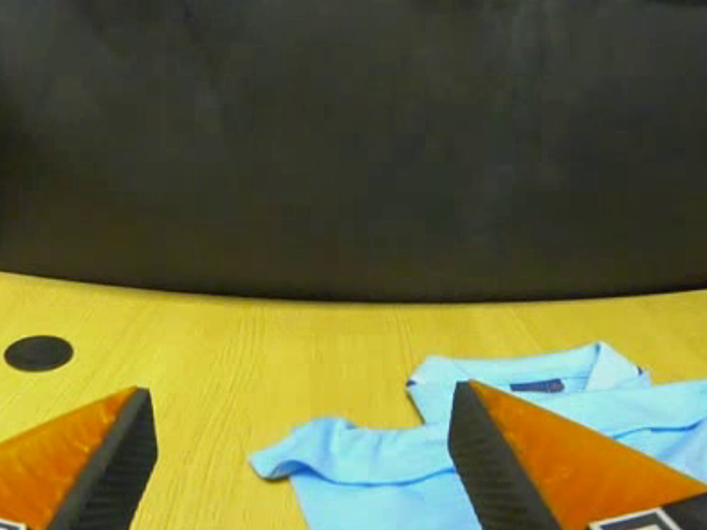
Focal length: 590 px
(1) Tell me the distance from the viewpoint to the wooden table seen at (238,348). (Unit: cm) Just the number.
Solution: 40.9
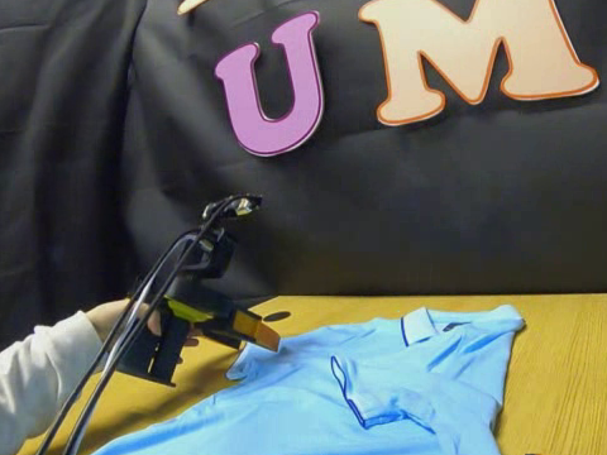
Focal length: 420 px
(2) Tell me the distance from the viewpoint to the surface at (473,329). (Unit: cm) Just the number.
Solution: 43.2
